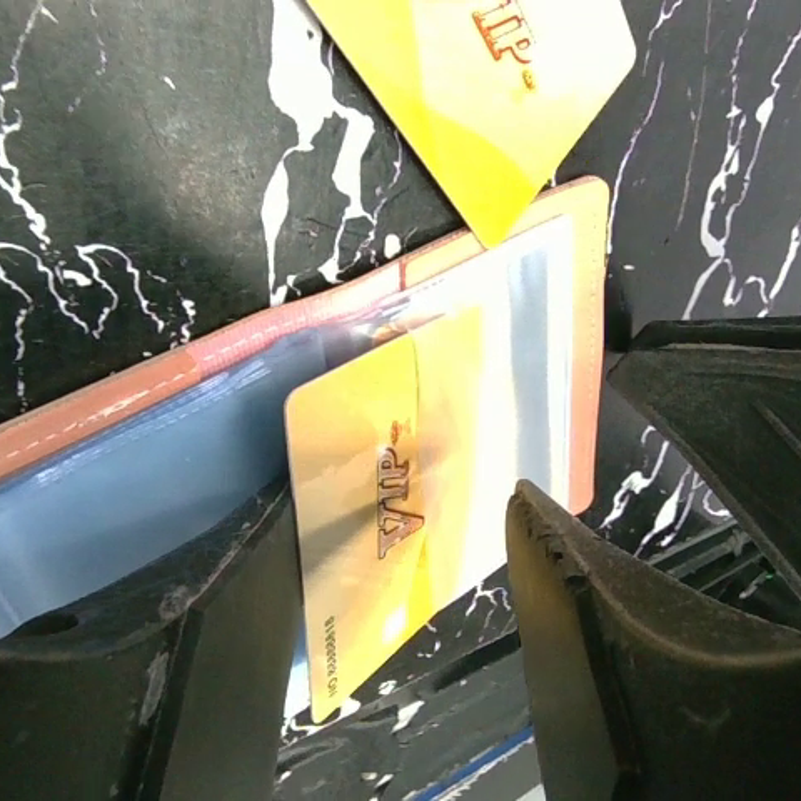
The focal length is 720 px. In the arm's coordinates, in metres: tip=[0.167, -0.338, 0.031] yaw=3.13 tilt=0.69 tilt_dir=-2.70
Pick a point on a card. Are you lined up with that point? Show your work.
Card: pixel (491, 74)
Going straight down, the gripper lands at: (388, 481)
Gap right in the picture ≈ 0.030 m
Gap up in the picture ≈ 0.075 m
Picture right, in the arm's axes = (cos(yaw), sin(yaw)) = (cos(3.13), sin(3.13)) = (-1.000, 0.012)
Picture up, in the arm's axes = (-sin(yaw), cos(yaw)) = (-0.012, -1.000)
Move = gap right × picture right + gap up × picture up = 0.030 × (-1.000, 0.012) + 0.075 × (-0.012, -1.000) = (-0.031, -0.075) m
Goal = tip + move = (0.167, -0.338) + (-0.031, -0.075) = (0.136, -0.413) m
Length of the move = √((-0.031)² + (-0.075)²) = 0.081 m
Lined up (within 0.02 m)? 0.081 ≥ 0.02, so no
